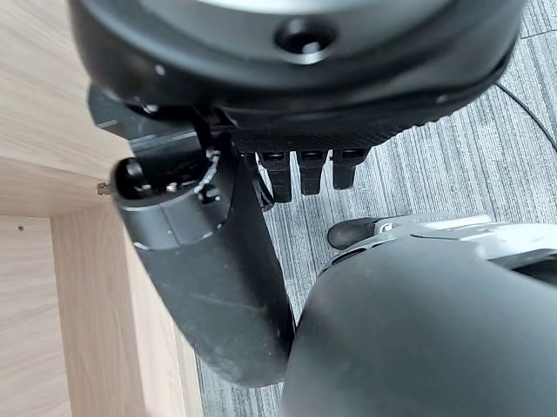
Input: Please tell me the depth of point [377, 298] as seen from the camera. In centimeters, please. A rough figure will do.
Output: 7
Input: does point [189, 384] sit further than 150 centimetres away from the lens
Output: no
Input: Tell me the depth offset from point [233, 215] to point [108, 176]. In centimeters, please. A rough figure will do.
Output: 40
Input: Tell me the distance between point [108, 176] and point [189, 384]. In centimeters, please. A rough figure will do.
Output: 49
Input: depth from camera for point [331, 323]
In centimeters, please. A rough figure will do.
Output: 9
Input: Of the two, point [234, 240] and point [45, 139], which is closest to the camera?
Output: point [234, 240]
